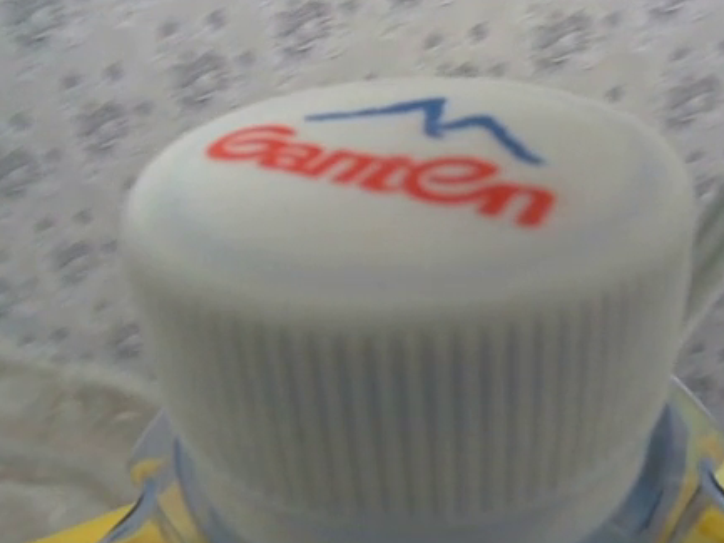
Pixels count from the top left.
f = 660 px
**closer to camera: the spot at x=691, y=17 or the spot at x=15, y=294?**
the spot at x=691, y=17

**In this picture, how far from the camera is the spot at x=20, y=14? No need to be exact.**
467 mm

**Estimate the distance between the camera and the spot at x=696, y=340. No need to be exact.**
533 mm

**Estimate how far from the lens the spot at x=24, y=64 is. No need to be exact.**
486 mm

